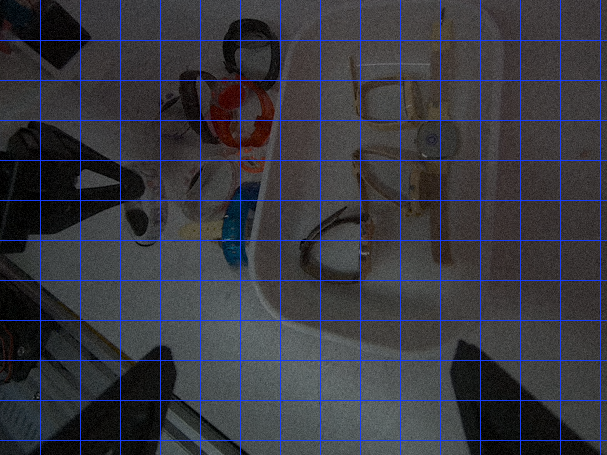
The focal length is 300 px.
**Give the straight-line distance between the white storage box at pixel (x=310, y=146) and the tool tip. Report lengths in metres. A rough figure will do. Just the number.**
0.23

